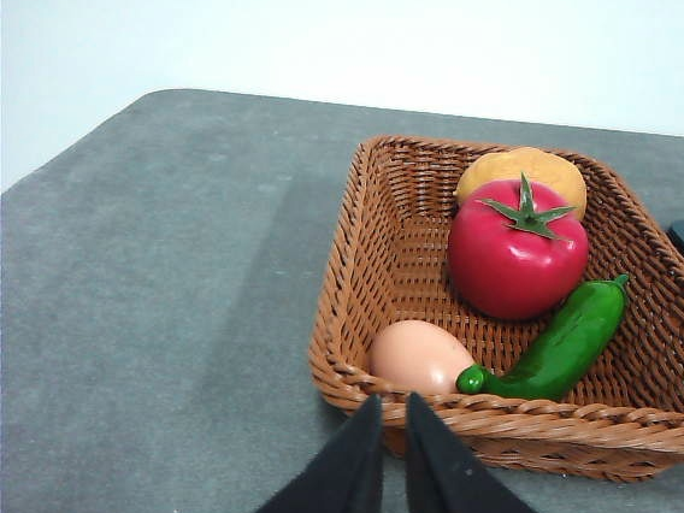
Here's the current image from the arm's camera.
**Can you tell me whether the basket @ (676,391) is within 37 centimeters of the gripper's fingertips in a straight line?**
yes

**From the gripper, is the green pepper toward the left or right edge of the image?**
right

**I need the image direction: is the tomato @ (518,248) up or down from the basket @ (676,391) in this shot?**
up

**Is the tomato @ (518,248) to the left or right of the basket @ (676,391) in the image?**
left

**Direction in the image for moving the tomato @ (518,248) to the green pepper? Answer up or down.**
down

